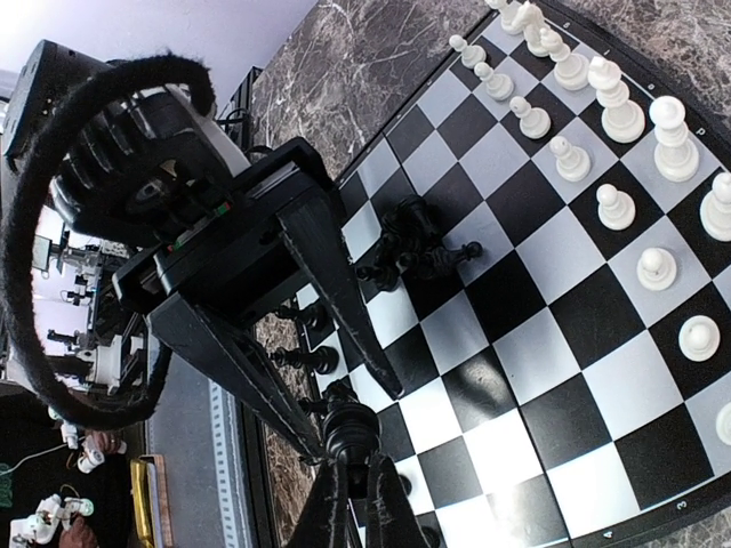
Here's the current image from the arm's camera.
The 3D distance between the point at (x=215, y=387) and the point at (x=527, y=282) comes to 38.2 cm.
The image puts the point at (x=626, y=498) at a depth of 10.7 cm.
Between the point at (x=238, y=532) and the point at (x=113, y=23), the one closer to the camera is the point at (x=238, y=532).
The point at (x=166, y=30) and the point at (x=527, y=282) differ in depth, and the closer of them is the point at (x=527, y=282).
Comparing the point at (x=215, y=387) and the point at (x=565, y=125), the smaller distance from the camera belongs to the point at (x=565, y=125).
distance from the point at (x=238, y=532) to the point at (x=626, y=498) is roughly 37.7 cm
